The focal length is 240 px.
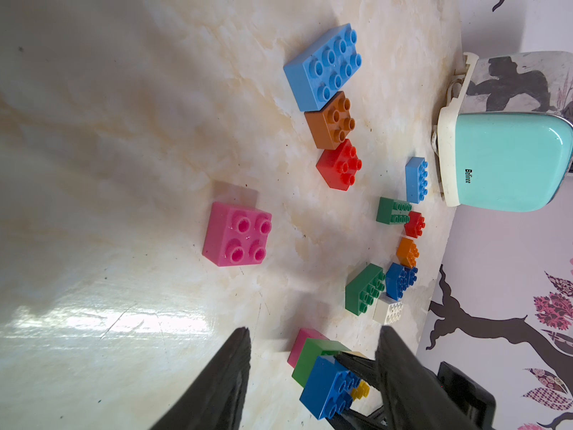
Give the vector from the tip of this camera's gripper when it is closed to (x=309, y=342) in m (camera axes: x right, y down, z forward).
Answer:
(0.011, 0.056, 0.114)

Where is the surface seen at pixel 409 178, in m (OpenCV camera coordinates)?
(0.190, -0.053, 0.351)

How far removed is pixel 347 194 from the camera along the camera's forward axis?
247 millimetres

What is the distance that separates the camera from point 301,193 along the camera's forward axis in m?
0.196

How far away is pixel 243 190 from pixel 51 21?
99 mm

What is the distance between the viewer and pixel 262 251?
0.150 metres

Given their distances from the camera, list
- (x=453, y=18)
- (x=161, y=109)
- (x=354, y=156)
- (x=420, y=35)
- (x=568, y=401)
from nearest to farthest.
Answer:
1. (x=161, y=109)
2. (x=354, y=156)
3. (x=420, y=35)
4. (x=453, y=18)
5. (x=568, y=401)

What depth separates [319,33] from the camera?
0.174 meters

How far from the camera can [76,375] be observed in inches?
4.73

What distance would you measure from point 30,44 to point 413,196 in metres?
0.399

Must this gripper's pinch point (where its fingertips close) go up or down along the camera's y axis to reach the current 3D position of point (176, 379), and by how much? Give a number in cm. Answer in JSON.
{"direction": "down", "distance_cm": 4.5}

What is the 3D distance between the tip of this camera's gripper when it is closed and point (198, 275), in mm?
82

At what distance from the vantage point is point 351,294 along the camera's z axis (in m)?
0.281

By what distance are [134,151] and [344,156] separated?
14.5cm

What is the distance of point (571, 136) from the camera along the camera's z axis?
0.974ft

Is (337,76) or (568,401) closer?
(337,76)

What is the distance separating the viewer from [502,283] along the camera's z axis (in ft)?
2.083

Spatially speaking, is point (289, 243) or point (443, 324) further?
point (443, 324)

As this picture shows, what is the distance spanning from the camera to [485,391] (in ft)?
0.518

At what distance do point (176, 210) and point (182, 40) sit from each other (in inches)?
3.05

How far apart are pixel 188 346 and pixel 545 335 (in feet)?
2.813

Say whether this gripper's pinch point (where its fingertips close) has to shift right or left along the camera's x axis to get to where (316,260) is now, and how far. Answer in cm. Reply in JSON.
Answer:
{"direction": "right", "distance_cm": 2.0}

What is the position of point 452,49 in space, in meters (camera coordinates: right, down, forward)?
(0.303, -0.282, 0.399)

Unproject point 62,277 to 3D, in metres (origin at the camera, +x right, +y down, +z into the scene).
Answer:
(-0.090, 0.024, 0.109)

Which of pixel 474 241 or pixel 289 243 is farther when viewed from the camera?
pixel 474 241

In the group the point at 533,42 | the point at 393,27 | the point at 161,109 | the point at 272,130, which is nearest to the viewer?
the point at 161,109

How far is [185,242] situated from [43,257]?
0.053 metres
